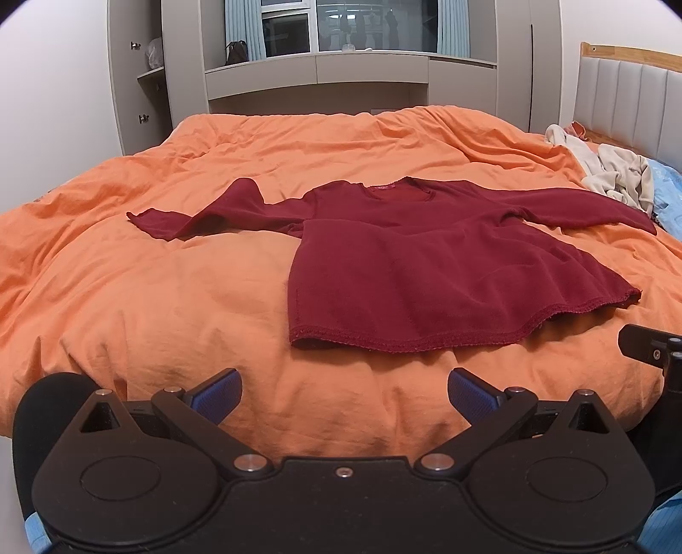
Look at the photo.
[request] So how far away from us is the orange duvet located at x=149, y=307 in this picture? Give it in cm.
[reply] About 23.2 centimeters.
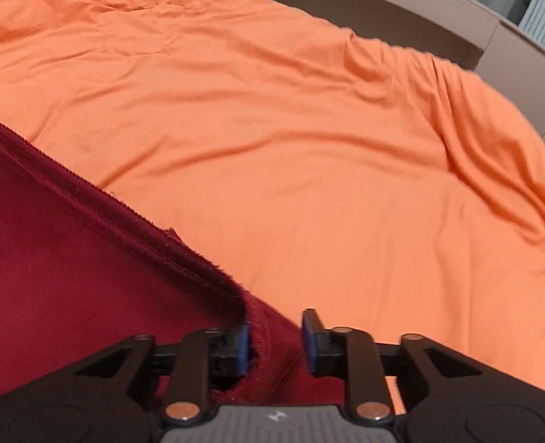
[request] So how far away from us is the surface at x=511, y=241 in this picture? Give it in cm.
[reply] About 39.2 centimeters.
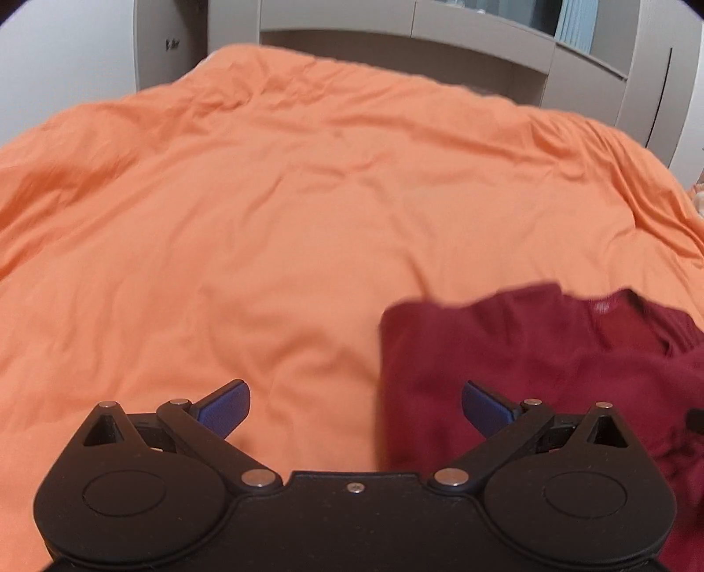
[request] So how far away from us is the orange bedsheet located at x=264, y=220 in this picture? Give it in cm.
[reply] About 33.1 centimeters.
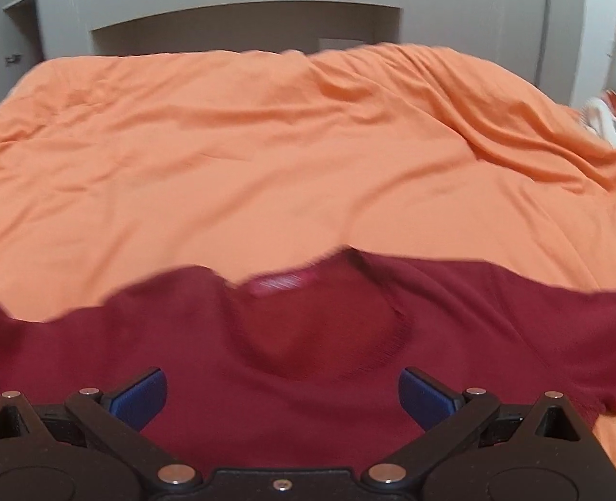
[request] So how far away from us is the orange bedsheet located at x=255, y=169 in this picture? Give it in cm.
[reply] About 47.2 centimeters.
